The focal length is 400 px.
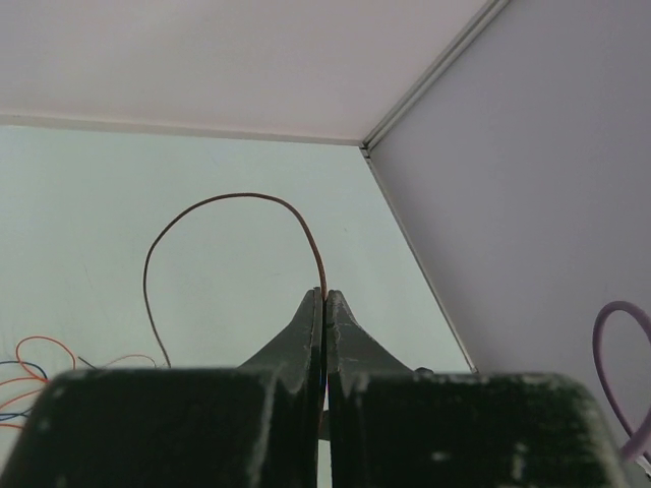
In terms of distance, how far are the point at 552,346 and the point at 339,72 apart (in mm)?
711

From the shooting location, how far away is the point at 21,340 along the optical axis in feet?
1.555

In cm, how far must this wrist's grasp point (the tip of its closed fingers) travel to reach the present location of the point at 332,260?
65.9

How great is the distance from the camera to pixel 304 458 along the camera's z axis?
0.217 feet

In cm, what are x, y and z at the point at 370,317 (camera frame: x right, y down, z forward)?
(8.3, 14.0, 79.1)

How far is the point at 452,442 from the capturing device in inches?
1.20

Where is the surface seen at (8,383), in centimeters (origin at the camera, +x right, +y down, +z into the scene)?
(-36.5, 15.6, 44.9)

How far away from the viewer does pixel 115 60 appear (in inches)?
23.40

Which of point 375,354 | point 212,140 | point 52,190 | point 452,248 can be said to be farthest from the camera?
point 452,248

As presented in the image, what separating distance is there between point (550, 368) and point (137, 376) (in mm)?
944

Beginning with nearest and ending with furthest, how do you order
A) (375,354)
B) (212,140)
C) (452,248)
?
(375,354), (212,140), (452,248)

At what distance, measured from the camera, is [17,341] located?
0.472 meters

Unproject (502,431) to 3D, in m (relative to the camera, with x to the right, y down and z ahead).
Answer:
(0.014, 0.015, 0.031)

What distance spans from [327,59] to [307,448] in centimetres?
80.6

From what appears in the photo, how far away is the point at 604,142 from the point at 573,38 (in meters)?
0.199

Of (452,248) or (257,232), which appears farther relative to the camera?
(452,248)

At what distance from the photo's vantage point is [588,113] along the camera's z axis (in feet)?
2.317

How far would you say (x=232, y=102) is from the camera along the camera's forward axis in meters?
0.770

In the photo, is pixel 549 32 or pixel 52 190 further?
pixel 549 32

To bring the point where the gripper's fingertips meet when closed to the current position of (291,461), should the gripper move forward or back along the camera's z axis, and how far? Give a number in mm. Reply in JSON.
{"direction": "back", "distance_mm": 94}

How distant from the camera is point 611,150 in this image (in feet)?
2.252

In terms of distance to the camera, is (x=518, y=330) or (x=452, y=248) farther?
(x=452, y=248)

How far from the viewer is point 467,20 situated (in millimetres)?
825

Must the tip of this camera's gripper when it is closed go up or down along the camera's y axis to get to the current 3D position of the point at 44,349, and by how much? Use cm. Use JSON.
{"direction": "down", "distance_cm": 10.7}

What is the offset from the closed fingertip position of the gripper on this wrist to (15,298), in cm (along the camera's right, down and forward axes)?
(-38.9, 4.6, 34.2)

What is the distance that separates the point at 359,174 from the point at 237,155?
1.067ft

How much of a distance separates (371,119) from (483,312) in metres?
0.550
